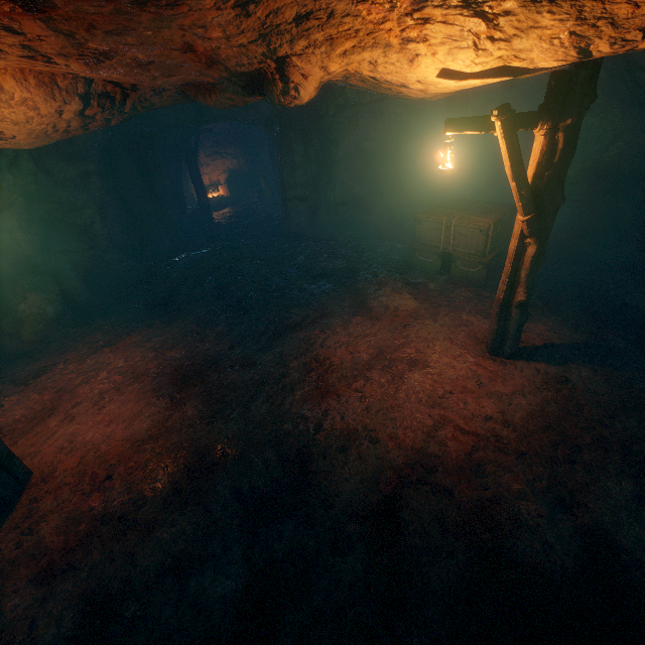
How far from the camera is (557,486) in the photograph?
434cm

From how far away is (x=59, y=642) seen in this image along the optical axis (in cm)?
348

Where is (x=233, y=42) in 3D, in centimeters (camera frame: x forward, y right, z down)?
(357, -99, -310)

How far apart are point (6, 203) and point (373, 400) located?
10.5 metres

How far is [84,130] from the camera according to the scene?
20.6 feet

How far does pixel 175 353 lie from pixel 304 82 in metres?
6.07

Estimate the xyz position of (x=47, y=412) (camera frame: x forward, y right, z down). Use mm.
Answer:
(6449, -5492, 1804)

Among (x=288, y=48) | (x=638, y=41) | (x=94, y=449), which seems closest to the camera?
(x=638, y=41)

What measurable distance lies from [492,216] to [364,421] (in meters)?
6.59

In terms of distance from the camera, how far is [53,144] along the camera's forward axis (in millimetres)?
9258

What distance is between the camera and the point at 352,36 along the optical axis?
3.58m

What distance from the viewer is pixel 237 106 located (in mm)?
5984

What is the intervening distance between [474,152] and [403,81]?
7.64 metres

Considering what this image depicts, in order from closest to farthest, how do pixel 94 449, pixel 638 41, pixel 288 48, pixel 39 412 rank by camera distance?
pixel 638 41 → pixel 288 48 → pixel 94 449 → pixel 39 412

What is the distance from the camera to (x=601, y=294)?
313 inches

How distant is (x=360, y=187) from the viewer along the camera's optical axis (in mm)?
12469

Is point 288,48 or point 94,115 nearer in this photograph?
point 288,48

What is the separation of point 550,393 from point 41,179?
44.4 feet

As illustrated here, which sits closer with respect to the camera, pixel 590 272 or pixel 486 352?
pixel 486 352

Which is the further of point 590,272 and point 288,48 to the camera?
point 590,272

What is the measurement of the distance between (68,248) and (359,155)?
1066 cm

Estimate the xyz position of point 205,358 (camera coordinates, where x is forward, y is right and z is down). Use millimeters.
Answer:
(7379, -2686, 819)

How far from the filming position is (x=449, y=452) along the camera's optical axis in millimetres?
4898
